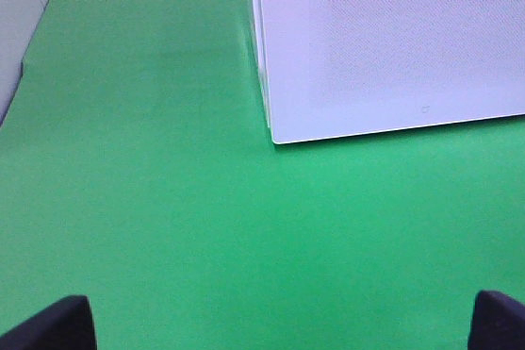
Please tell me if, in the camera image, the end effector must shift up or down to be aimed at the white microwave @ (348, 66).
Up

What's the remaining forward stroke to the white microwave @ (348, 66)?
14.4 inches

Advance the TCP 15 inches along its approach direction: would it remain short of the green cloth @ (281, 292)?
No

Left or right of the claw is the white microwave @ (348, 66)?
Right

